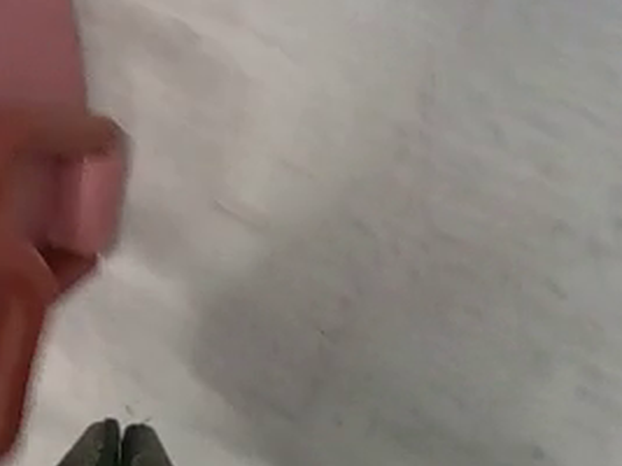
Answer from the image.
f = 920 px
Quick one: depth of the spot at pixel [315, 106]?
0.149 m
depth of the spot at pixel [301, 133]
0.151 m
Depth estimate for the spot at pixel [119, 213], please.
0.165 m
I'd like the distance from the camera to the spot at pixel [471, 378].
0.151 m
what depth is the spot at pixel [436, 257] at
0.148 m
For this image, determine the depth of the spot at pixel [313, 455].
0.164 m
